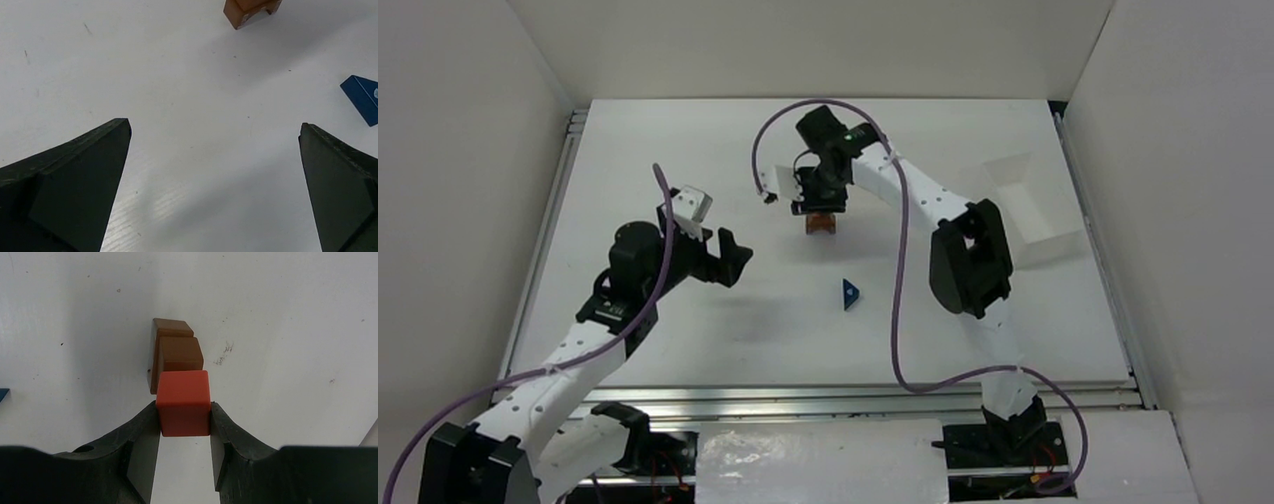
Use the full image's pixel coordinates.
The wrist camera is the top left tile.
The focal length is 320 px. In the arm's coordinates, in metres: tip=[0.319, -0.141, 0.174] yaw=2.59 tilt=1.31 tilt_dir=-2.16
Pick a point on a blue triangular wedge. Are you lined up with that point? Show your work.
Blue triangular wedge: at (366, 99)
Where the gripper would land if lowered straight down: (191, 182)
Gap right in the picture ≈ 0.178 m
Gap up in the picture ≈ 0.088 m
Picture right, in the arm's axes = (cos(yaw), sin(yaw)) = (cos(2.59), sin(2.59)) = (-0.852, 0.524)
Picture up, in the arm's axes = (-sin(yaw), cos(yaw)) = (-0.524, -0.852)
Move = gap right * picture right + gap up * picture up = 0.178 * (-0.852, 0.524) + 0.088 * (-0.524, -0.852) = (-0.198, 0.018) m
Target = tip + move = (0.319, -0.141) + (-0.198, 0.018) = (0.121, -0.123) m
Length of the move = sqrt((-0.198)^2 + 0.018^2) = 0.199 m
Lined up (within 0.02 m)? 0.199 >= 0.02, so no
